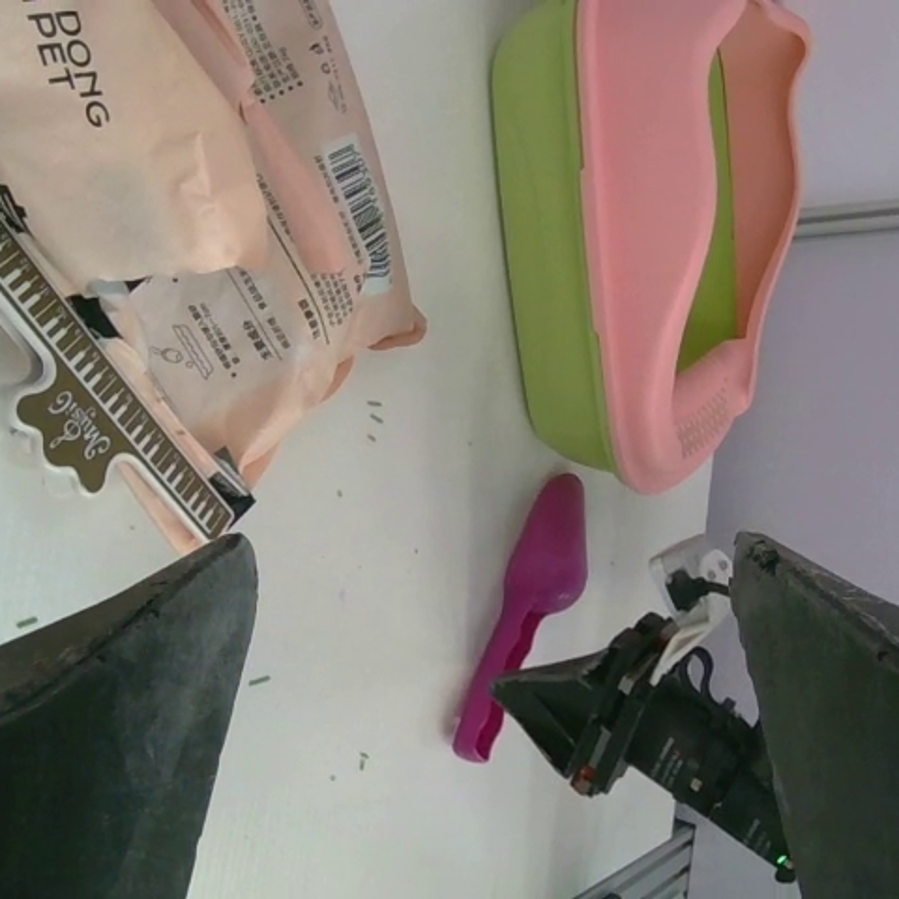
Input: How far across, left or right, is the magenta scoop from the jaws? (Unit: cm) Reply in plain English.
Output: I'd say 3.6cm right.
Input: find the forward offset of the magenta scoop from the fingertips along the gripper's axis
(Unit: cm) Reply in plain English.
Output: Around 22.7cm forward.
